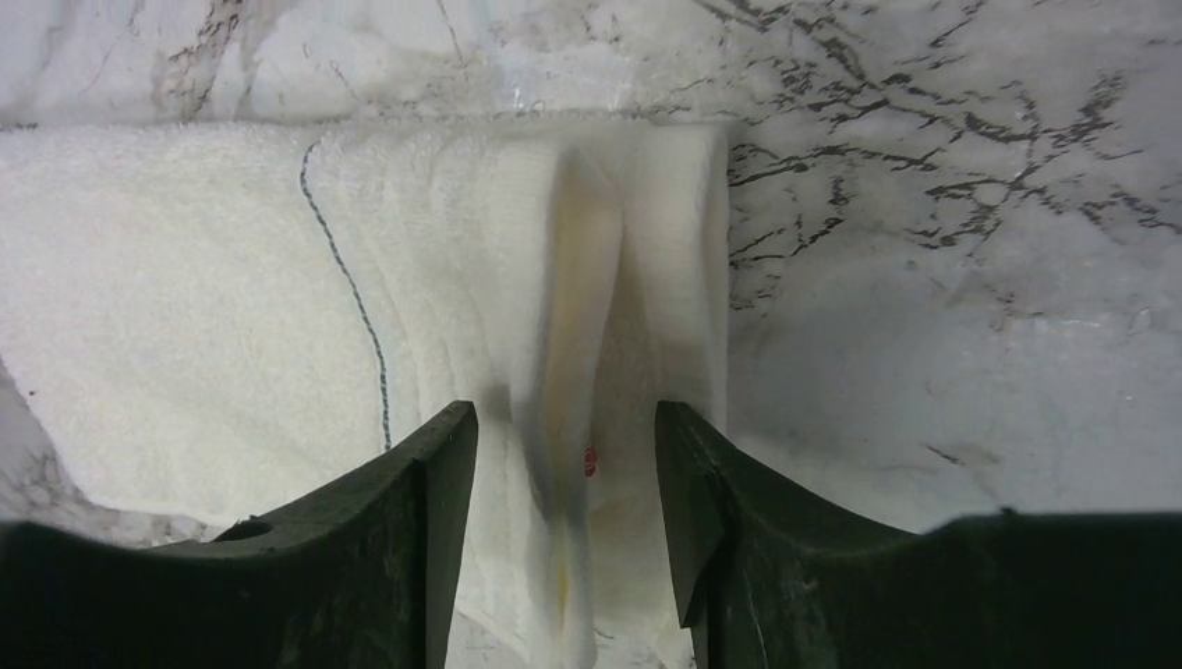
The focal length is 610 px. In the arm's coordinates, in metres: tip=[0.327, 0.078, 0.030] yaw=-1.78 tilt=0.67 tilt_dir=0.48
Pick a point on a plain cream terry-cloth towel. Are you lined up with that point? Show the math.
Plain cream terry-cloth towel: at (280, 285)
Where the gripper would land, going straight down: (567, 413)
Gap right in the picture: about -0.091 m
Gap up in the picture: about 0.021 m
Picture right, in the arm's axes = (cos(yaw), sin(yaw)) = (cos(-1.78), sin(-1.78)) = (-0.208, -0.978)
Picture up, in the arm's axes = (-sin(yaw), cos(yaw)) = (0.978, -0.208)
Move = gap right * picture right + gap up * picture up = -0.091 * (-0.208, -0.978) + 0.021 * (0.978, -0.208) = (0.039, 0.085) m
New position = tip + move = (0.327, 0.078) + (0.039, 0.085) = (0.366, 0.163) m
Distance to move = sqrt(0.039^2 + 0.085^2) = 0.094 m
Lined up (within 0.02 m)? 0.094 >= 0.02, so no
